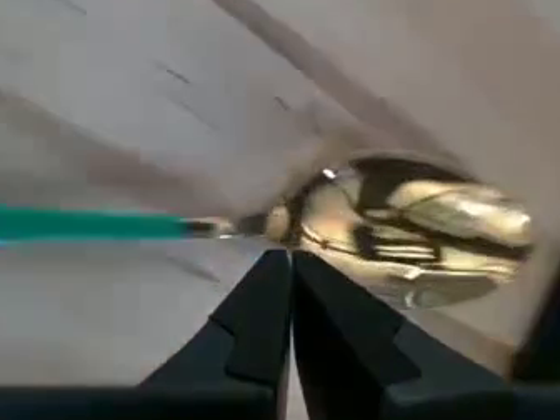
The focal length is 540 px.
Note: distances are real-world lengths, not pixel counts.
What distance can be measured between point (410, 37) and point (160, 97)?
76 mm

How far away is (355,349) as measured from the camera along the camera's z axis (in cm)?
6.7

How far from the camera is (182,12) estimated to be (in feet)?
0.393

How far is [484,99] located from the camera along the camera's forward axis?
0.175 m

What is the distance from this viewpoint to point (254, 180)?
139mm

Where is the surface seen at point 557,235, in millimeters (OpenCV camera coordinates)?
(104, 10, 211)

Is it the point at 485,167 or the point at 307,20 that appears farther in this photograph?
the point at 485,167

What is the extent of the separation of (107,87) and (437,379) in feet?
0.294

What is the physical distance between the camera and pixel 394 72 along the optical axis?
0.506 feet

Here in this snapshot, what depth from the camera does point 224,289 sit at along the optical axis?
0.142 m

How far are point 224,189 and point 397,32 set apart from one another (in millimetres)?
67

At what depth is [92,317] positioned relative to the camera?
0.125 meters

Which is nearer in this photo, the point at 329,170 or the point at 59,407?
the point at 59,407

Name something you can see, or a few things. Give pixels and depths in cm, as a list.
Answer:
- green-handled spoon [382,222]: 15.6 cm

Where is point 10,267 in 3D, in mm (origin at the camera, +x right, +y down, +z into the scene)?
(-58, 12, 113)

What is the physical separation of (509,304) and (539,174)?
0.048 meters

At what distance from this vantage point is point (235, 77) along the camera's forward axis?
0.130m

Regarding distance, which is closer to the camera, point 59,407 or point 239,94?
point 59,407
